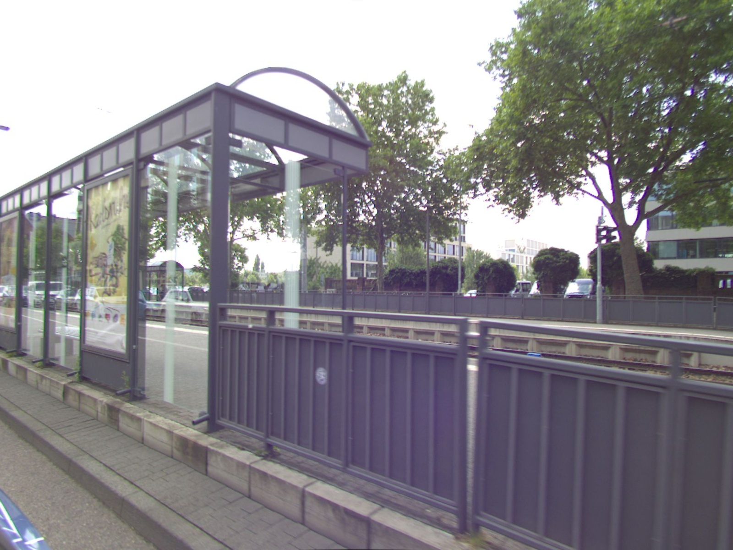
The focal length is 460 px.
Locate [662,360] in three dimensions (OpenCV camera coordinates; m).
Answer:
(6.77, 1.90, 10.58)

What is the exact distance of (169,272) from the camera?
152 inches

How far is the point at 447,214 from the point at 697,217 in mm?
15618

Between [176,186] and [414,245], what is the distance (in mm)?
25647

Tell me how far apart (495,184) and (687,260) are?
45.9m

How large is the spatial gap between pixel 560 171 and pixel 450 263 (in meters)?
17.8

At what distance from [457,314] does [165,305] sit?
16.0m

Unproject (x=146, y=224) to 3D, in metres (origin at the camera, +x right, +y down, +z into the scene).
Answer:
(-2.11, -0.47, 4.35)

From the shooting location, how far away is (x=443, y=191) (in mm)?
30857

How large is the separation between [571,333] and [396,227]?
79.6 feet

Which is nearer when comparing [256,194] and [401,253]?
[256,194]

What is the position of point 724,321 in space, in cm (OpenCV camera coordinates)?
(1031, 131, 1330)

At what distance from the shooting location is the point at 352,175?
16.2 feet

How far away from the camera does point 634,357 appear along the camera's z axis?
1097cm

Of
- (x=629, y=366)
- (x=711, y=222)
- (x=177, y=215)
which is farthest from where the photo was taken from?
(x=711, y=222)

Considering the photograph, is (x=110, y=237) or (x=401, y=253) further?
(x=401, y=253)

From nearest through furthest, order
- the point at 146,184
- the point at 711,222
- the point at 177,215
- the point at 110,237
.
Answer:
the point at 177,215 → the point at 146,184 → the point at 110,237 → the point at 711,222

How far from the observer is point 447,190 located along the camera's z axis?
3175 cm

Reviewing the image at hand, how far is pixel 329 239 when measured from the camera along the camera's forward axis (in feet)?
111

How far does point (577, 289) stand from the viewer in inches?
1451

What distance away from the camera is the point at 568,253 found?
113 ft

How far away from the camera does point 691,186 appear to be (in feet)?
80.6

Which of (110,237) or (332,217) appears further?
(332,217)
